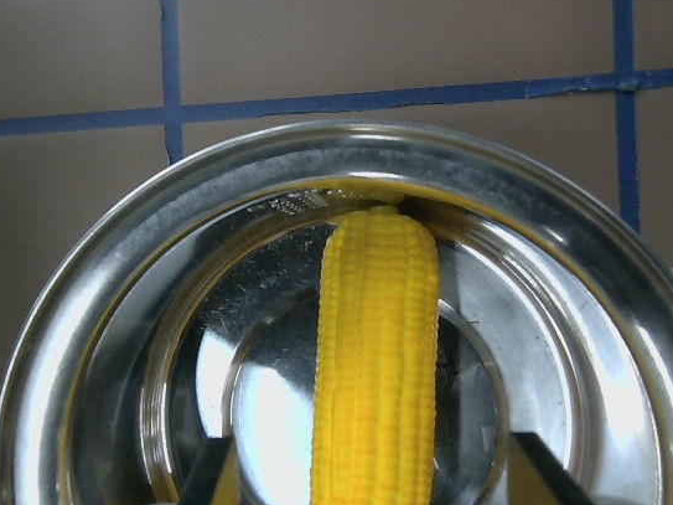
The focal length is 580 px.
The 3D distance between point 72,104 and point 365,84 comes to seventeen centimetres.
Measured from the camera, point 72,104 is thirty-two centimetres away.
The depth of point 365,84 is thirty-one centimetres.
